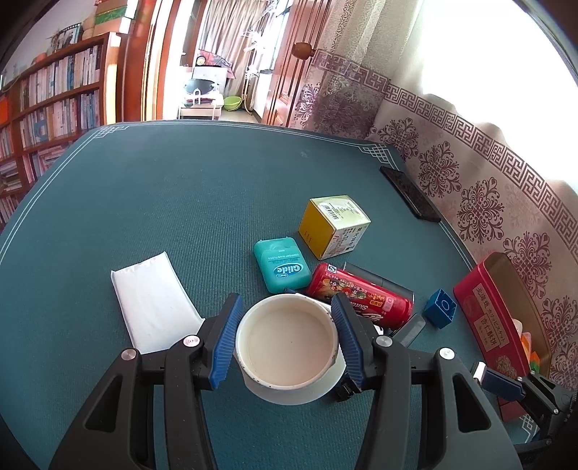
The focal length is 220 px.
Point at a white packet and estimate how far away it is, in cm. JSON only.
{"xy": [159, 313], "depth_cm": 12.7}
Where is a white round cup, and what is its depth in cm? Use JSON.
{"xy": [285, 341], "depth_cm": 10.3}
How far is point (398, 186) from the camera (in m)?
0.393
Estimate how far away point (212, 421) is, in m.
0.101
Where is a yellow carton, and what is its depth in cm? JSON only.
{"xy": [334, 222], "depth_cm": 19.4}
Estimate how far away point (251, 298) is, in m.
0.173
